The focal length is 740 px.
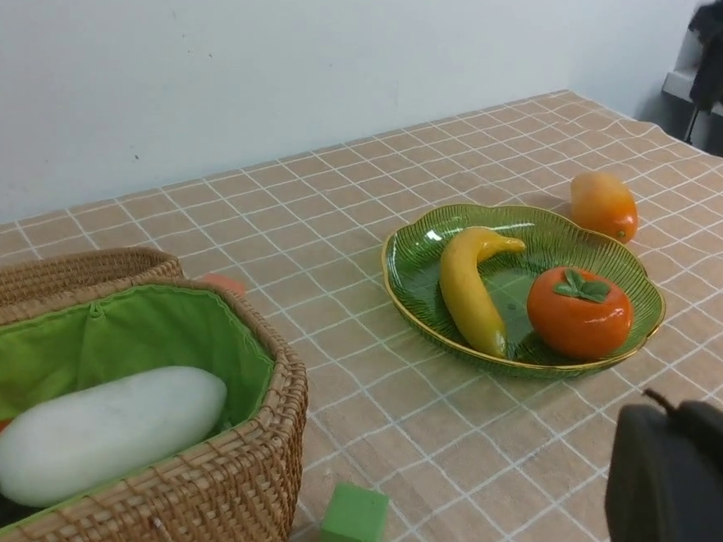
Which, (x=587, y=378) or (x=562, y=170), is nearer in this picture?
(x=587, y=378)

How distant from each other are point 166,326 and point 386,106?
1.954 ft

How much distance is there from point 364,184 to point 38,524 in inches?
25.18

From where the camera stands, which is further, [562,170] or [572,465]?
[562,170]

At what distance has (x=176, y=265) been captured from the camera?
1.819 ft

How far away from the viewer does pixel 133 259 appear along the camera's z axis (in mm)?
592

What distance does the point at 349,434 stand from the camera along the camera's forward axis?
55.9 cm

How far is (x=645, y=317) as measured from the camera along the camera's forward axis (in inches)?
25.13

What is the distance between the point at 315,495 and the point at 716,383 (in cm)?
37.4

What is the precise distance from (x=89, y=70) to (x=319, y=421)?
0.409 meters

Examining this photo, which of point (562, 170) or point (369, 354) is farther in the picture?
point (562, 170)

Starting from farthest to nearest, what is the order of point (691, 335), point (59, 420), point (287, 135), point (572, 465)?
point (287, 135), point (691, 335), point (572, 465), point (59, 420)

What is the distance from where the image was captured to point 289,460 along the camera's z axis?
39.9 centimetres

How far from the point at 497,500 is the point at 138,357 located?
0.264m

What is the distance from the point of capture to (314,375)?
612mm

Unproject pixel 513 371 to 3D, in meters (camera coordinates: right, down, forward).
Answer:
(0.123, 0.082, 0.596)

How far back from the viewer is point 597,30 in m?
1.195

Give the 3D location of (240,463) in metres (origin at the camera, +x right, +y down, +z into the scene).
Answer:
(-0.059, 0.094, 0.365)

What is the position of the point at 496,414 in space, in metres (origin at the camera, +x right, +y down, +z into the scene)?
(0.108, 0.115, 0.591)

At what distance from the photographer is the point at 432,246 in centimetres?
74.1

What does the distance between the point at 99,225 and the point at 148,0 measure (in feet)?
0.754

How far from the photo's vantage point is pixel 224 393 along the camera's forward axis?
45.9cm

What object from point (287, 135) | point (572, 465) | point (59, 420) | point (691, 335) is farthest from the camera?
point (287, 135)
